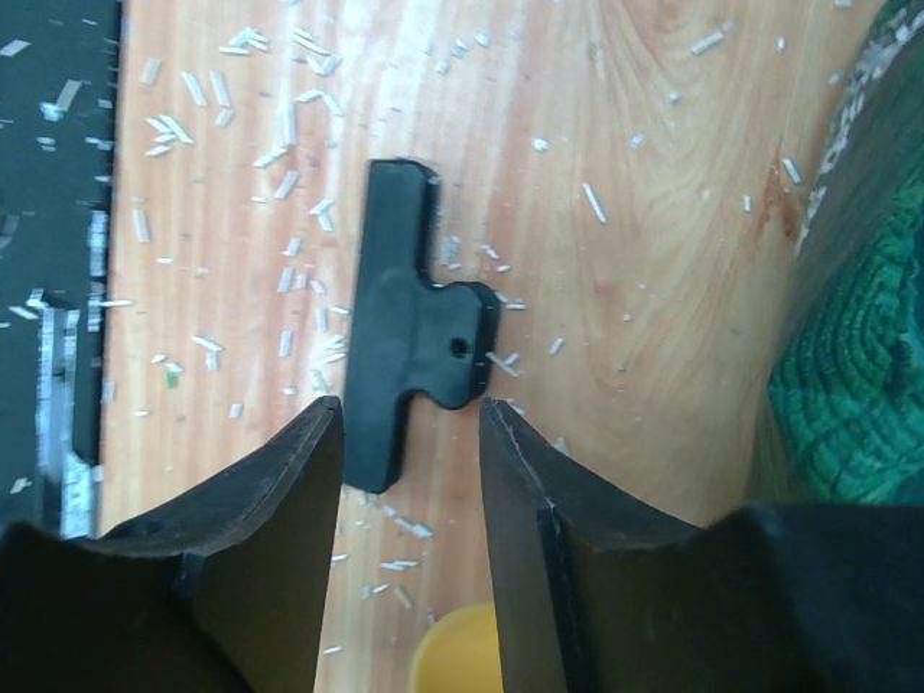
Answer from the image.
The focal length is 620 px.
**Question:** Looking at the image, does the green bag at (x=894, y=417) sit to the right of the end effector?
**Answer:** yes

